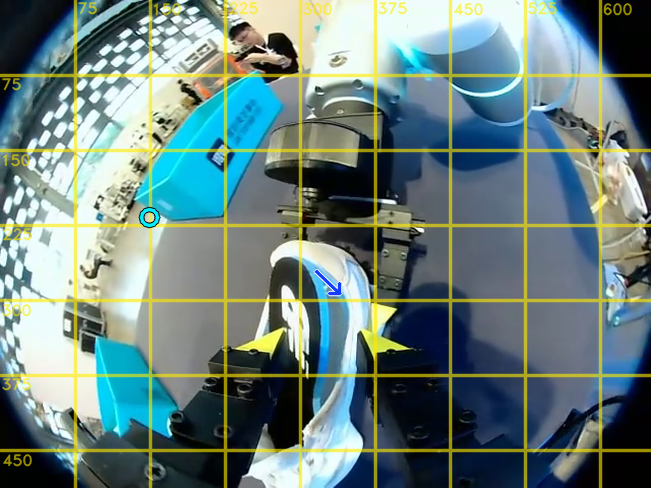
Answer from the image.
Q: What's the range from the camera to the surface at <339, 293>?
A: 5.0 inches.
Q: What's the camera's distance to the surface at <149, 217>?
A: 128.2 inches.
